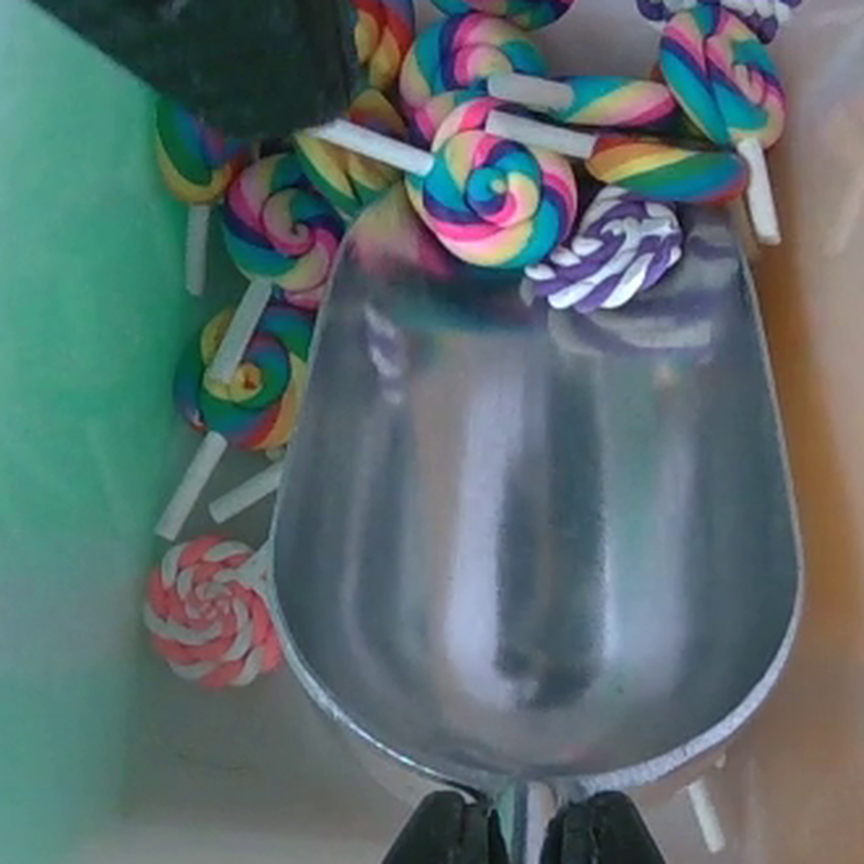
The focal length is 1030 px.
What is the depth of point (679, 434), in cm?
13.0
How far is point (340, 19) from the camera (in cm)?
8.8
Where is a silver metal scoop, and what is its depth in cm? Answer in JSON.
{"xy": [536, 546], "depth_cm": 12.1}
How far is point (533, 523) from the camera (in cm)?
12.3
